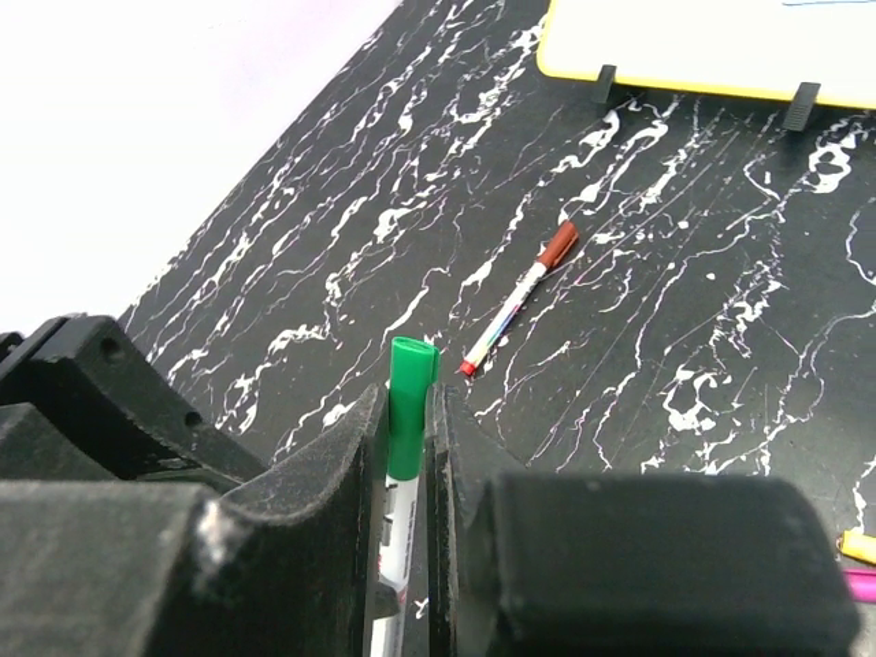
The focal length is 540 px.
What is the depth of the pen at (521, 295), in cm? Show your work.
True size ~ 13.9 cm
Opposite edges: (465, 372), (573, 226)
Size in the image = sqrt((573 - 465)**2 + (372 - 226)**2) = 182 px
Depth = focal length * true size / size in the image = 540 * 13.9 / 182 = 41.2 cm
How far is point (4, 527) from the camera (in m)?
0.03
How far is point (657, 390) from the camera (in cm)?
33.5
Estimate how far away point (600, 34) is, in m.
0.45
